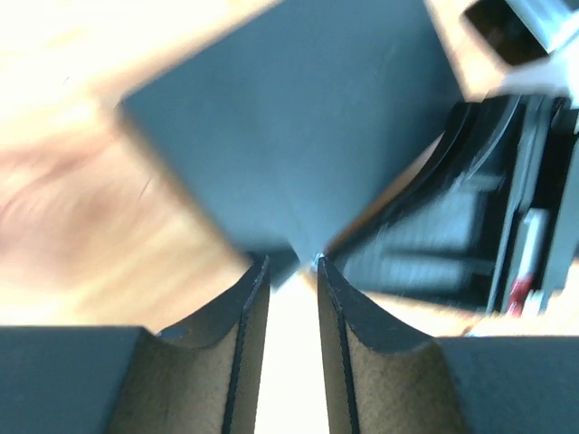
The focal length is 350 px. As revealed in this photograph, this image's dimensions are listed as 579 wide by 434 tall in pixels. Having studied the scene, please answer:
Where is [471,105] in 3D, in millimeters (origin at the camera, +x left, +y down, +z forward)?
(-87, -56, 172)

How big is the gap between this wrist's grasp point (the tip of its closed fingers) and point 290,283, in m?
0.042

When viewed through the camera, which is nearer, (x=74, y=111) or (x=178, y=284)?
(x=74, y=111)

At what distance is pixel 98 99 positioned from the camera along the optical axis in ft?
0.469

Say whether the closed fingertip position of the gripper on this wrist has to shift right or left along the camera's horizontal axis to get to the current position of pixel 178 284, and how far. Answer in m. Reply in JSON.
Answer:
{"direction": "left", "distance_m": 0.053}

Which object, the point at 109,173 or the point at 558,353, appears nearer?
the point at 558,353

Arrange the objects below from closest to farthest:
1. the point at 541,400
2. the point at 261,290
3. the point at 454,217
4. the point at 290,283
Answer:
the point at 541,400
the point at 261,290
the point at 454,217
the point at 290,283

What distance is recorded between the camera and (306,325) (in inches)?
7.65

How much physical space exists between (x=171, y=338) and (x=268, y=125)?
0.101m

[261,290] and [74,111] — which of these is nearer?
[261,290]

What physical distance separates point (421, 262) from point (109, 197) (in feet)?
0.471

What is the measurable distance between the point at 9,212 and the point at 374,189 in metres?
0.156

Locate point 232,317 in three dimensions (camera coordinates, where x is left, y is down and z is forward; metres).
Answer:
(0.015, 0.023, 0.083)

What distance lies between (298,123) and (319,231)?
50 mm

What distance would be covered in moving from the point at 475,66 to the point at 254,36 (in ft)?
0.560

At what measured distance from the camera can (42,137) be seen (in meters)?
0.136

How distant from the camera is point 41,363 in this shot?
32mm

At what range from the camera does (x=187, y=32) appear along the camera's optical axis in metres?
0.156

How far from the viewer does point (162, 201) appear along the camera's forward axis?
157 mm

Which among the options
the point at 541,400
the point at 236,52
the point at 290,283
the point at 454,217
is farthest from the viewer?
the point at 290,283

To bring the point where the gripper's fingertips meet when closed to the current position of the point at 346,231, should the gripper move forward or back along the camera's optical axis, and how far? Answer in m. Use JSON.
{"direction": "forward", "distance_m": 0.029}

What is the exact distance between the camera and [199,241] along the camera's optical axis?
0.166m

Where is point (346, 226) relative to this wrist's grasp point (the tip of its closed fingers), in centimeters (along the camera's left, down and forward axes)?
(-2.6, -1.7, 2.7)

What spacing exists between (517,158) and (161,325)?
0.170 meters

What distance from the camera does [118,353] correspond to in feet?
0.106

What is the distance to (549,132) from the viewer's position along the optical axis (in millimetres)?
141

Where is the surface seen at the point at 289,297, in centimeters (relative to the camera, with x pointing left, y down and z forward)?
(0.3, 4.2, 18.9)
